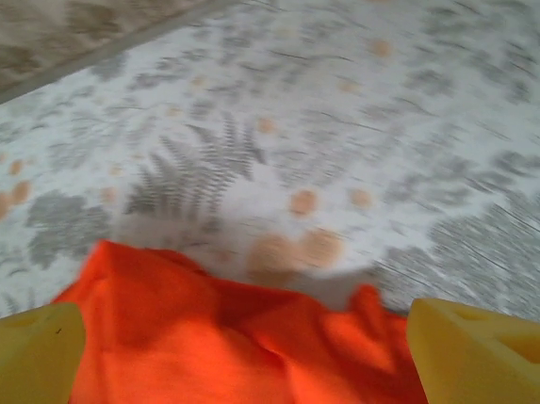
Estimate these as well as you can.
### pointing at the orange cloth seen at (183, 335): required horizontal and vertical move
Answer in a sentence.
The lateral and vertical move bringing the gripper in line with the orange cloth is 0.035 metres to the left and 0.108 metres down.

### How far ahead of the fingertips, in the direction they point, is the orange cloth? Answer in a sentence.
The axial distance from the jaws to the orange cloth is 0.091 metres.

